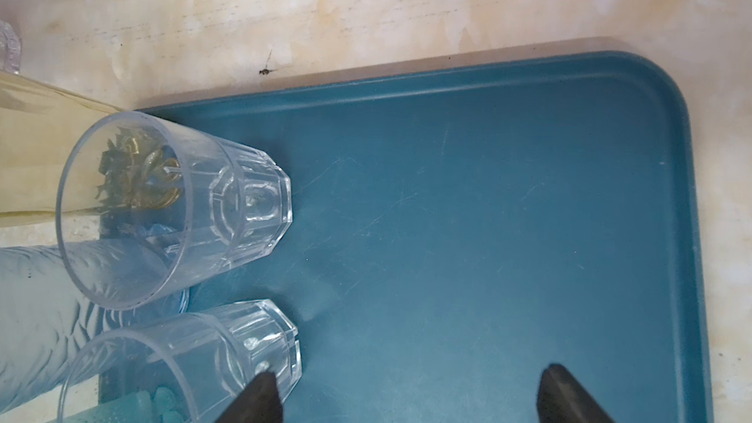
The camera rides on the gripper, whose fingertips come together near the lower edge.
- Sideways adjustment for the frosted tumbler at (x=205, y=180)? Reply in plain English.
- Around 0.099m to the left.
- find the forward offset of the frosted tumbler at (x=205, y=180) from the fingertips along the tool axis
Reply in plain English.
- 0.104m.
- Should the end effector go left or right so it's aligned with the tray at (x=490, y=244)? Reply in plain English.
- Pretty sure it's right.
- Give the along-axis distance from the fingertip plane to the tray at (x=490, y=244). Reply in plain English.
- Around 0.119m to go.
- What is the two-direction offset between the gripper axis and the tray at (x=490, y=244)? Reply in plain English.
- Move 0.043m to the right and 0.047m down.
